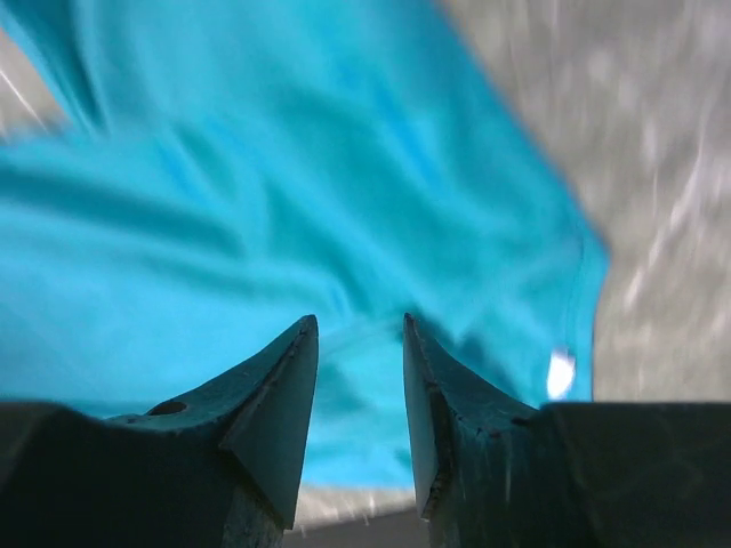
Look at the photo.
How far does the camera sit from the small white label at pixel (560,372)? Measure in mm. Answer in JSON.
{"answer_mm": 277}
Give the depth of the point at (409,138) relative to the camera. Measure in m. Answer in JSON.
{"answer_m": 0.199}
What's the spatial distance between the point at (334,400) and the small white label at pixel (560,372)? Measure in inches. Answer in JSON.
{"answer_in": 6.0}
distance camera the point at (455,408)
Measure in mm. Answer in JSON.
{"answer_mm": 75}
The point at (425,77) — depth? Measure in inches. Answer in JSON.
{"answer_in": 7.2}
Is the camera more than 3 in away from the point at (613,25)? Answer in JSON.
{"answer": true}
